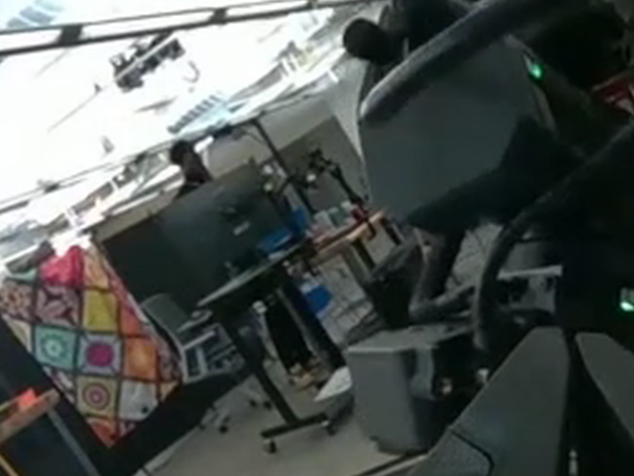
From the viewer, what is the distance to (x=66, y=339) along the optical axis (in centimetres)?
541.5

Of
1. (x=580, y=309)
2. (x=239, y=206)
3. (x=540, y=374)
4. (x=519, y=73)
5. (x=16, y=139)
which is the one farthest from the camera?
(x=16, y=139)

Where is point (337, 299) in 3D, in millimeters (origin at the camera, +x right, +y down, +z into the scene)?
(147, 383, 5194)

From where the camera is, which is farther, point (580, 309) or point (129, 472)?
point (129, 472)

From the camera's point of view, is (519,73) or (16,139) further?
(16,139)

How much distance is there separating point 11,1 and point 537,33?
4277 mm

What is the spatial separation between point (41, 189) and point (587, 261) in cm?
528.7

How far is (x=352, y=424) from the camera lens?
4202 mm

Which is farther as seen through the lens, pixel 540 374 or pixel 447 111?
pixel 447 111

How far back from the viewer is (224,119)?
5.322m

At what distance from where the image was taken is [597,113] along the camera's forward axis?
0.847 ft

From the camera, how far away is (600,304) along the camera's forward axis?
0.879 ft

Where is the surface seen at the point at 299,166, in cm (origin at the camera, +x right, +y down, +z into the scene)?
(-8.6, -45.2, 526.8)

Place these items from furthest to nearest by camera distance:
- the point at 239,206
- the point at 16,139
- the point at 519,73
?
the point at 16,139, the point at 239,206, the point at 519,73

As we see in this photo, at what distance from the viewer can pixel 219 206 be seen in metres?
4.648

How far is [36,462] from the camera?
14.799 ft

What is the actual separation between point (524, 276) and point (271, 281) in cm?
440.2

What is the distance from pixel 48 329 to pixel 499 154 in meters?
5.446

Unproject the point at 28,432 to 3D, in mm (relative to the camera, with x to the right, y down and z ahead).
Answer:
(-1406, 976, 4500)

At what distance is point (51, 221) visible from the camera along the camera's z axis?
5.288 m

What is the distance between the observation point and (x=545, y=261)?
0.273m

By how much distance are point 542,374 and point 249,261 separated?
4.632 metres

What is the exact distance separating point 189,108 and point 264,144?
508 millimetres
